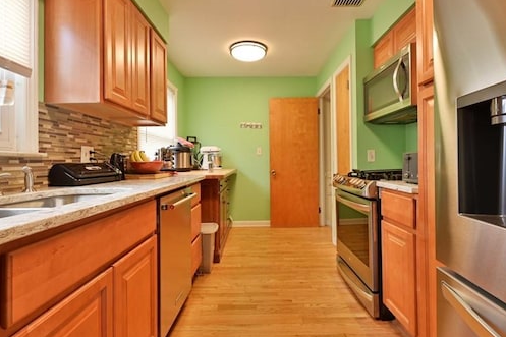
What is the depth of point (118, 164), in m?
2.062
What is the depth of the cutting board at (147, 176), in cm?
209.6
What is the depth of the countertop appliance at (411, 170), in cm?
164.3
